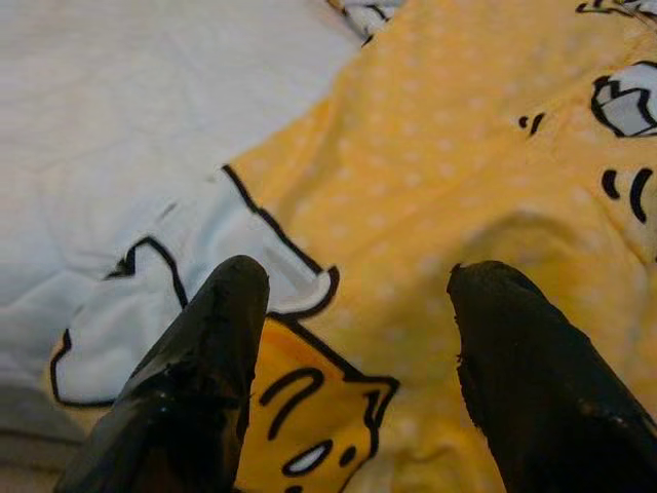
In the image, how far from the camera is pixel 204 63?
406mm

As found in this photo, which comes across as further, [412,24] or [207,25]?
[207,25]

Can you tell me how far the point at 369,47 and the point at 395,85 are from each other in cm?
5.0

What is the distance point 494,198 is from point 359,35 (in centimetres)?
30.2

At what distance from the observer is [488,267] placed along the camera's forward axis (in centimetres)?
9.7

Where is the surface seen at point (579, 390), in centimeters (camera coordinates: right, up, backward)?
(3.7, -2.2, -6.2)

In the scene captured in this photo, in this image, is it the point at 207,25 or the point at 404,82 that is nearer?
the point at 404,82

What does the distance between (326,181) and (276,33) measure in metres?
0.237

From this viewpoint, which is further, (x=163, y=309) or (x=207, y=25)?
(x=207, y=25)

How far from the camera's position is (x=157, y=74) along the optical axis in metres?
0.394

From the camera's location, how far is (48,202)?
303mm

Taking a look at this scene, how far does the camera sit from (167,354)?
0.209ft

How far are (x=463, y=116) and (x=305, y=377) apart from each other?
0.710 ft

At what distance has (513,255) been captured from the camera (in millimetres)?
197

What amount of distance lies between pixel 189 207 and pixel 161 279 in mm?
55

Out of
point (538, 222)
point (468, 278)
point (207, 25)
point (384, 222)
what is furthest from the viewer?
point (207, 25)

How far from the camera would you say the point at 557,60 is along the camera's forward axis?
1.041 feet

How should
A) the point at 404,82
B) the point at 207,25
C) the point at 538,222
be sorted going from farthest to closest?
the point at 207,25
the point at 404,82
the point at 538,222

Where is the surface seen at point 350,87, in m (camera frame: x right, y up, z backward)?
(0.018, 0.127, -0.335)

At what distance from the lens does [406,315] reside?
0.206m

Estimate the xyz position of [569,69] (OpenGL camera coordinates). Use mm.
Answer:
(182, 133, -314)

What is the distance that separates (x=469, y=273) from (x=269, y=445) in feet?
0.537

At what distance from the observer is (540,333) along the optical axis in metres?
0.070
